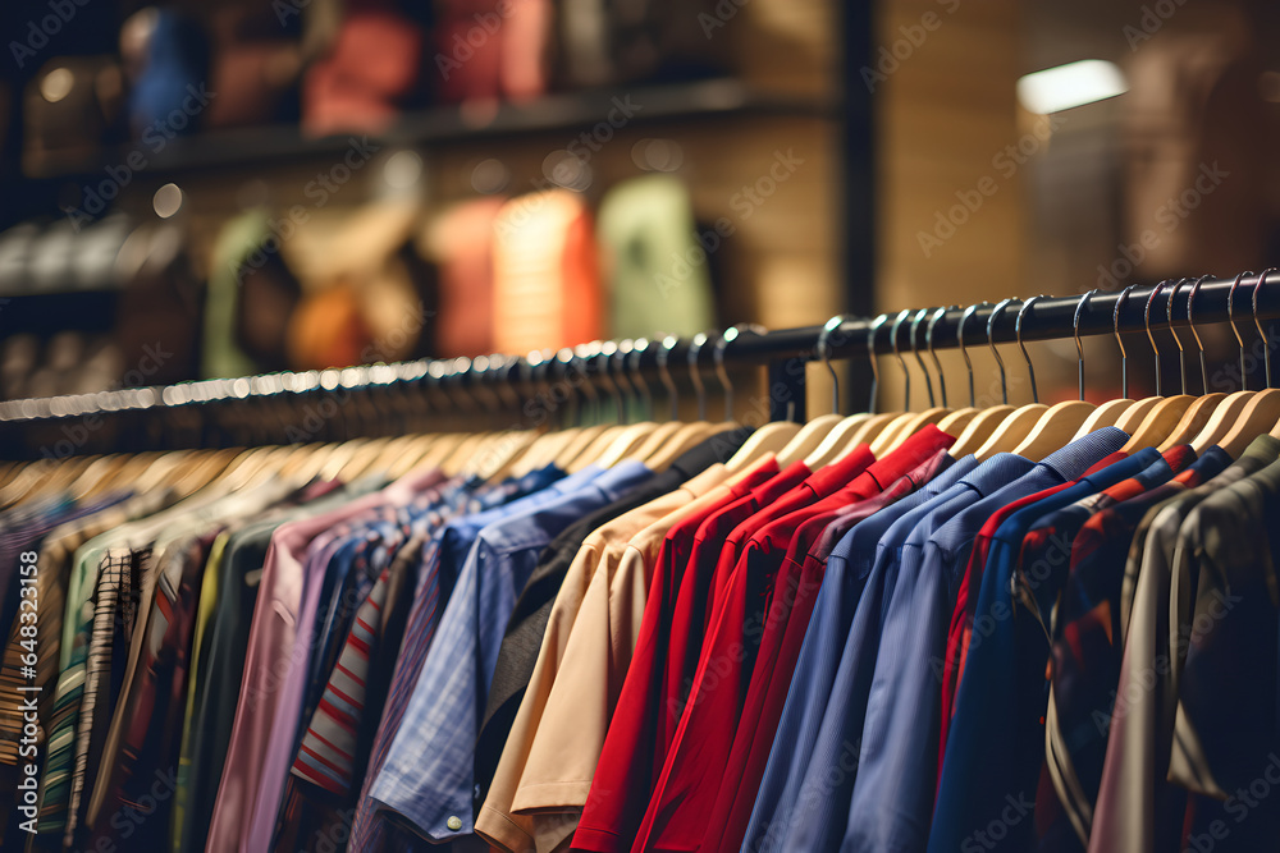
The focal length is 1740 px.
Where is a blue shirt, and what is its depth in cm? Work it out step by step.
Position in the image: (472, 661)
Edge pixels: (401, 815), (621, 464)
Apparent size = √((621 - 401)² + (815 - 464)²) = 414 px
Real size ≈ 41.2 cm
Distance from the camera = focal length × real size / apparent size = 1740 × 41.2 / 414 = 173.2 cm
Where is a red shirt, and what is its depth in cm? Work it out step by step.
Position in the image: (702, 605)
Edge pixels: (643, 807), (796, 462)
Apparent size = √((796 - 643)² + (807 - 462)²) = 377 px
Real size ≈ 35.5 cm
Distance from the camera = focal length × real size / apparent size = 1740 × 35.5 / 377 = 163.8 cm
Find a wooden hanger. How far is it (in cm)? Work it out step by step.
Position in the image: (1162, 407)
Edge pixels: (1152, 288), (1170, 445)
Apparent size = √((1170 - 1152)² + (445 - 288)²) = 158 px
Real size ≈ 14.9 cm
Distance from the camera = focal length × real size / apparent size = 1740 × 14.9 / 158 = 164.1 cm
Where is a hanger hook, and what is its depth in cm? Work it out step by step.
Position in the image: (1234, 326)
Edge pixels: (1235, 276), (1242, 388)
Apparent size = √((1242 - 1235)² + (388 - 276)²) = 112 px
Real size ≈ 10.3 cm
Distance from the camera = focal length × real size / apparent size = 1740 × 10.3 / 112 = 160.0 cm
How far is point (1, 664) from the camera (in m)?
2.073
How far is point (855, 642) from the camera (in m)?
1.499
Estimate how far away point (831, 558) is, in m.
1.538
